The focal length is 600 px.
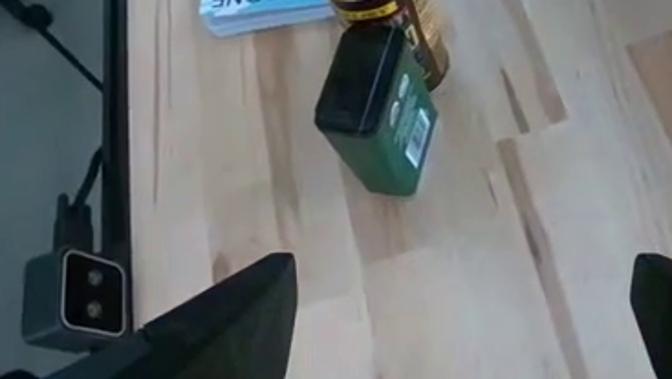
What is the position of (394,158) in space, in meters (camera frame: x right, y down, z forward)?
(0.030, -0.016, 0.294)

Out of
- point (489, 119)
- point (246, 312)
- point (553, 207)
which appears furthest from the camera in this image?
point (489, 119)

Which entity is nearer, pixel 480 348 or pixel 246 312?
pixel 246 312

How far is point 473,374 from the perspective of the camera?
287 mm

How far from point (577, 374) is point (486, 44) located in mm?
196

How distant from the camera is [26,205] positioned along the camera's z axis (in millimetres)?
1518

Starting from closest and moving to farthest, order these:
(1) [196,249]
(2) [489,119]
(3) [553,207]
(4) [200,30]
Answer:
(3) [553,207]
(2) [489,119]
(1) [196,249]
(4) [200,30]

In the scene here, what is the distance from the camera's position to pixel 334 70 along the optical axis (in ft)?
0.922

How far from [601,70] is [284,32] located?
21.0 centimetres

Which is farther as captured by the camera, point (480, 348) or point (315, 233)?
point (315, 233)

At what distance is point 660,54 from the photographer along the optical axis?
0.311m

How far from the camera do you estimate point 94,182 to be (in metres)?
0.416

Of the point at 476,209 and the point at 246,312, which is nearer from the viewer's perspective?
the point at 246,312

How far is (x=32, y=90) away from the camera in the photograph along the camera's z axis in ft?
5.483

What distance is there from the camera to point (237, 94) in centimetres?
40.5

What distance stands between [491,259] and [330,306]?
0.091m

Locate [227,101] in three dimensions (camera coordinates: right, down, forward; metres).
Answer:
(-0.070, -0.058, 0.404)

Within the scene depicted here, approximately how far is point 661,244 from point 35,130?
1.627 meters

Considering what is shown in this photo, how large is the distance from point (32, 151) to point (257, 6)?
4.492 feet

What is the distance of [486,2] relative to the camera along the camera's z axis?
1.192 ft

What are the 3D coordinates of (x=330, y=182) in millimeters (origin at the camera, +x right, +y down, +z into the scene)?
(-2, -4, 354)

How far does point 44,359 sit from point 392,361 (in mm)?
1236

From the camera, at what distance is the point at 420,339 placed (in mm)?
303
